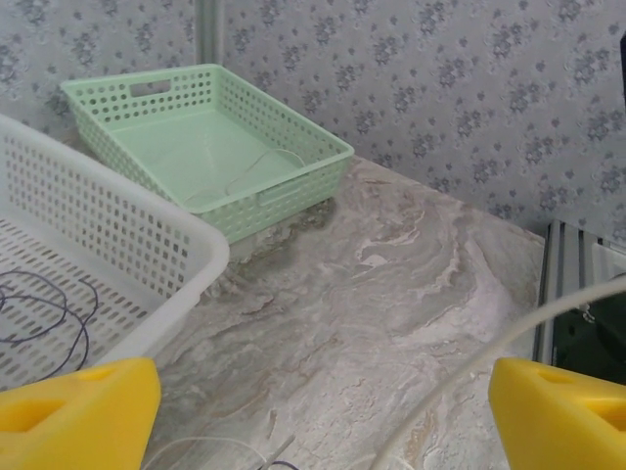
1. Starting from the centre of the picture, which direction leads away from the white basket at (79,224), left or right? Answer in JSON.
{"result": "right"}
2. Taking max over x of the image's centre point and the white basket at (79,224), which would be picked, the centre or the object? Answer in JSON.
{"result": "the centre"}
